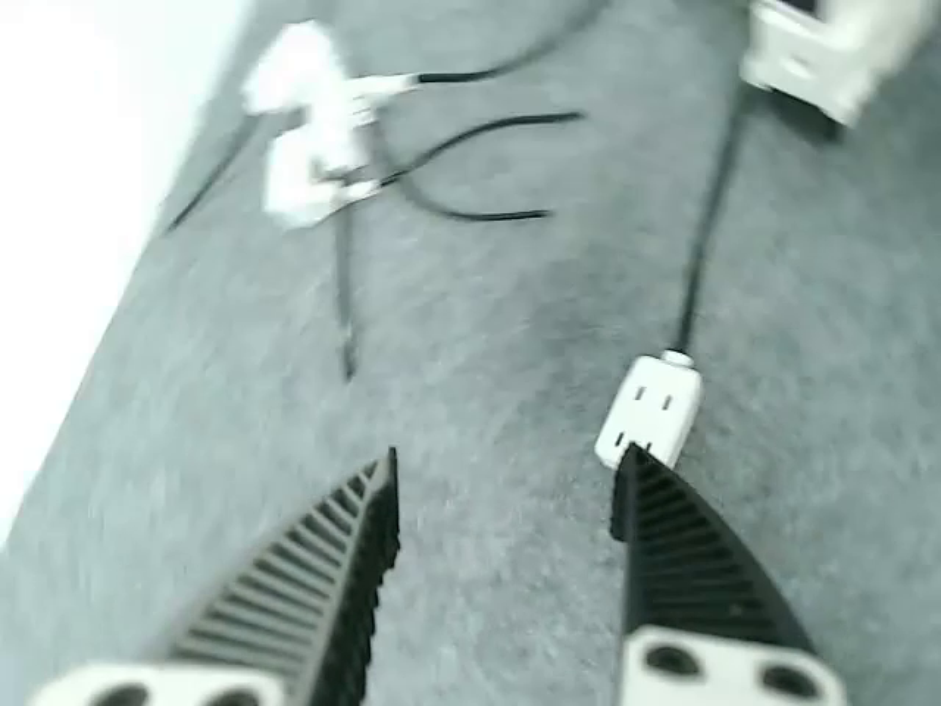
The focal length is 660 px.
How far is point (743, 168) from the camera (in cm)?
30.8
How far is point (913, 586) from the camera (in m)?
0.24
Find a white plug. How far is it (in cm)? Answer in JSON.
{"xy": [655, 408], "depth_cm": 28.2}
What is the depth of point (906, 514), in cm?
25.1
